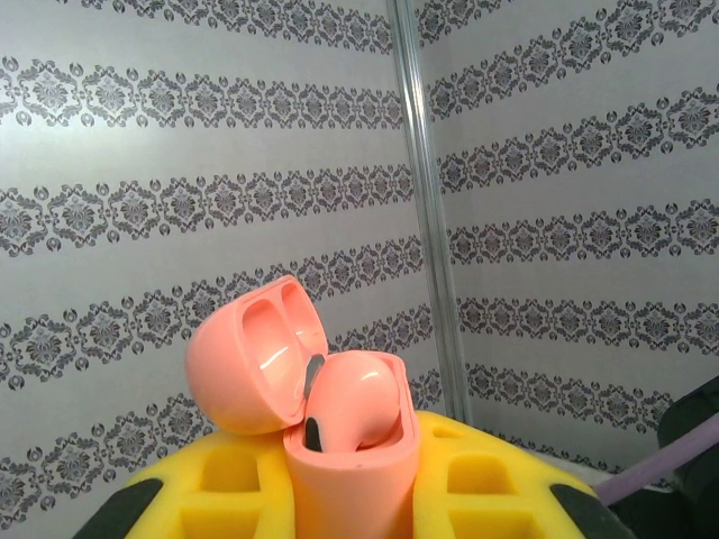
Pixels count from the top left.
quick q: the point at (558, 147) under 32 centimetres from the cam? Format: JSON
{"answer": false}
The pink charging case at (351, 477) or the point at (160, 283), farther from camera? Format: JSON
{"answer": "point at (160, 283)"}
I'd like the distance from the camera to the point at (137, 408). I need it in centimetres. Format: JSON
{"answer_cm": 52.5}
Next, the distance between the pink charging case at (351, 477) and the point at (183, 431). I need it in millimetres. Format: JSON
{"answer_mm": 573}
